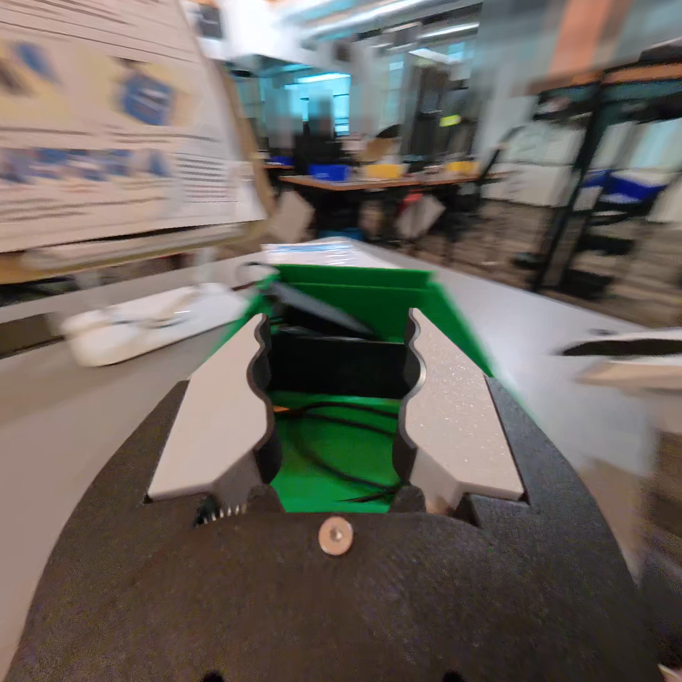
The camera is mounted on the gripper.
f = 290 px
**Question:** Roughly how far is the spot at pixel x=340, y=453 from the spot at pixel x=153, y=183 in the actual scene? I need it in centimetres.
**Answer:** Just about 34.7 cm.

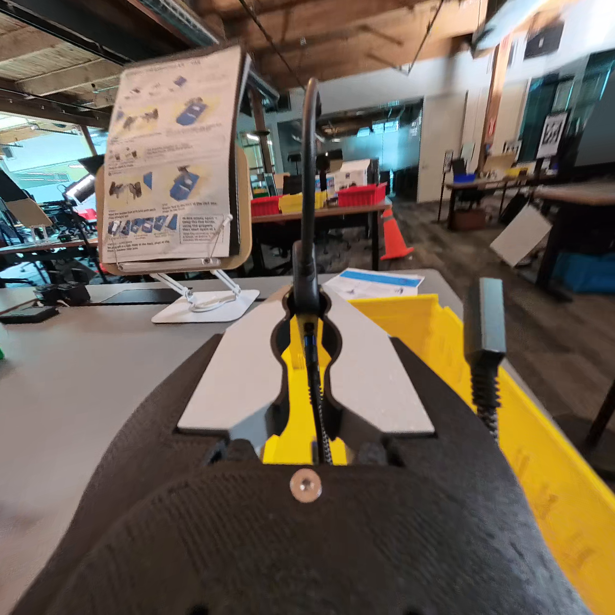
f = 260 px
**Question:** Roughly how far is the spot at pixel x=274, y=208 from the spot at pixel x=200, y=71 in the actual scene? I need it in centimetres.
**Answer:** Just about 134.5 cm.

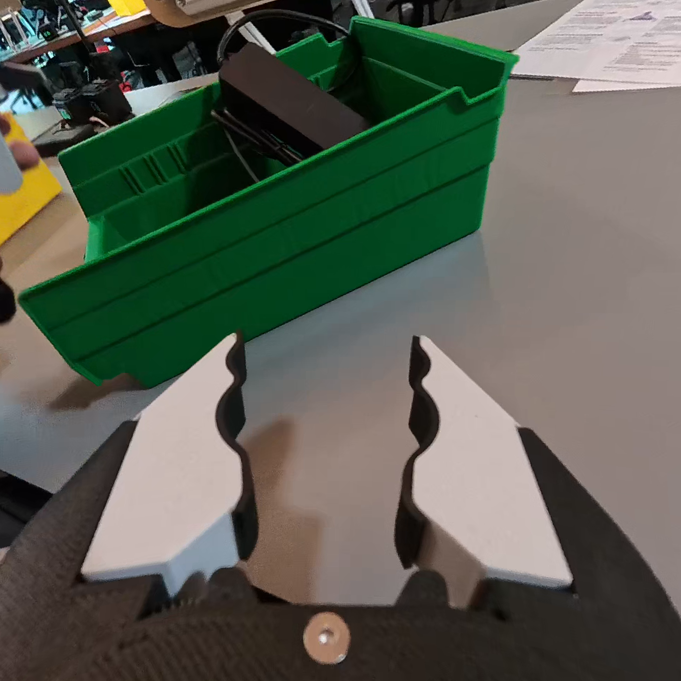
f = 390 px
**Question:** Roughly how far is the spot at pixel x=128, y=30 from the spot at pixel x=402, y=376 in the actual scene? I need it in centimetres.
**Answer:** Just about 239.2 cm.

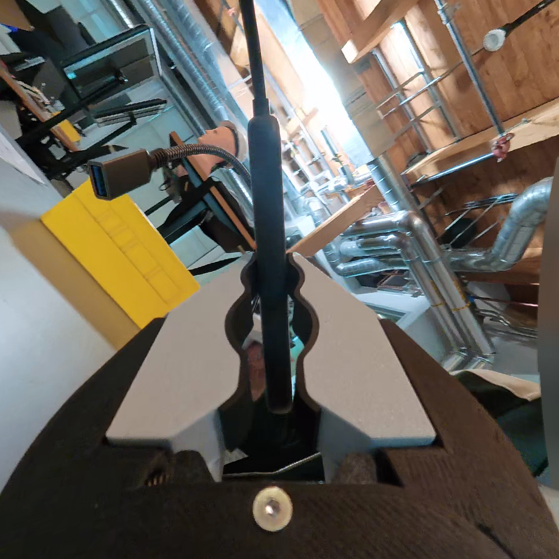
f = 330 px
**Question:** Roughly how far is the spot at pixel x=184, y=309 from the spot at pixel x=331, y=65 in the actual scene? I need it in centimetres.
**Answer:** Just about 311.5 cm.

